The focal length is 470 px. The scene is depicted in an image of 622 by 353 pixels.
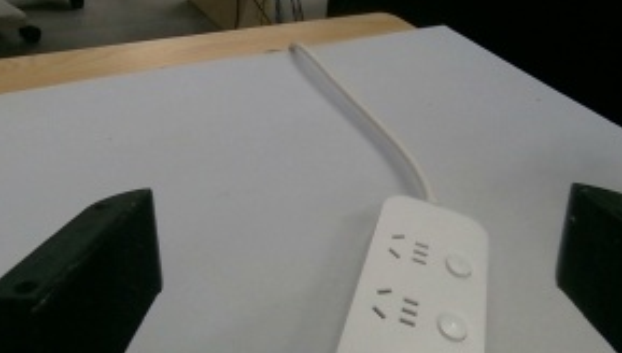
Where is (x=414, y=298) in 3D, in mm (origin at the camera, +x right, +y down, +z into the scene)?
(53, 62, 238)

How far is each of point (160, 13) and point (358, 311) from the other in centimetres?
192.1

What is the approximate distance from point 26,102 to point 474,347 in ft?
1.17

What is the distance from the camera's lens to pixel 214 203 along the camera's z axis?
30.9 centimetres

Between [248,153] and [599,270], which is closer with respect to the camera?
[599,270]

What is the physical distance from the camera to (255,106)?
40.7 centimetres

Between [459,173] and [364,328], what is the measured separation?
201 mm

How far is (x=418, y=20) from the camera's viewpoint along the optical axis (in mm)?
1280

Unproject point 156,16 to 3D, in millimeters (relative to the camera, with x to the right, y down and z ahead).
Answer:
(-620, -642, 1870)

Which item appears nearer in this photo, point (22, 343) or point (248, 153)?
point (22, 343)

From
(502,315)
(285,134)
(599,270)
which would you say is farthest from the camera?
(285,134)

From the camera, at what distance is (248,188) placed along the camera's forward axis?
326 mm

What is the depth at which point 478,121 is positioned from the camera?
1.485 ft

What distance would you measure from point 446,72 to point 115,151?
0.36 m

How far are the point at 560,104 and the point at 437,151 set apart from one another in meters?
0.21

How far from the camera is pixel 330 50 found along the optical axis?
52.0cm

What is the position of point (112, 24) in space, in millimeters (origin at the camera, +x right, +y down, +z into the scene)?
(-744, -571, 1754)

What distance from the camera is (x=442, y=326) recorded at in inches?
8.90

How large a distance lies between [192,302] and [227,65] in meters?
0.27

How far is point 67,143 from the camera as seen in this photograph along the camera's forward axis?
33.2cm

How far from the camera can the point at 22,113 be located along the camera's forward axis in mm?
351

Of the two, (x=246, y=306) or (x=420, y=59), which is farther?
(x=420, y=59)

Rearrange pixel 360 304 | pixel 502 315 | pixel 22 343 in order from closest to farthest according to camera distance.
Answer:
pixel 22 343 → pixel 360 304 → pixel 502 315
